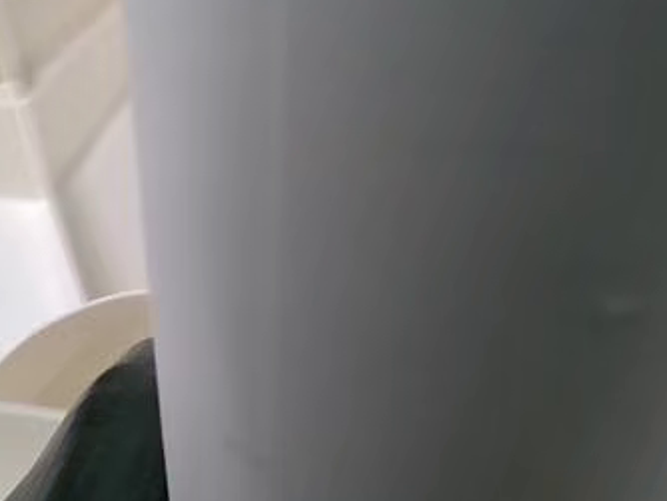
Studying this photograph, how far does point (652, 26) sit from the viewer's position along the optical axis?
0.141 ft

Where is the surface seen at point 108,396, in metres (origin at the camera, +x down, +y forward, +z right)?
(0.013, 0.068, -0.019)

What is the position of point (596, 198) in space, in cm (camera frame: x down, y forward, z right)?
(-0.3, 4.7, 1.5)

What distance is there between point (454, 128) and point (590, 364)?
0.019 meters

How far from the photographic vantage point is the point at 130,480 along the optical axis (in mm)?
61

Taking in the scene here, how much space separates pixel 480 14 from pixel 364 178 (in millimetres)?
11

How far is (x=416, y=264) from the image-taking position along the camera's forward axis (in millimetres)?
51

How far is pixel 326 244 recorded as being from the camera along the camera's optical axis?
52mm

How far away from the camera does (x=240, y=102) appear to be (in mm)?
49

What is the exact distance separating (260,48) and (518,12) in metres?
0.015

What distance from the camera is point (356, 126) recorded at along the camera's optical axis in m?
0.048

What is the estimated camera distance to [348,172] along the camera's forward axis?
4.9 centimetres

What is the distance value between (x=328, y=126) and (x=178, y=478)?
0.027m

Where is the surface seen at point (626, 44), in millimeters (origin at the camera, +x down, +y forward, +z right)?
(-11, 43, 15)

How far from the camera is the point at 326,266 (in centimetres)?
5.2

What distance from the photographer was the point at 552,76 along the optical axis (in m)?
0.044
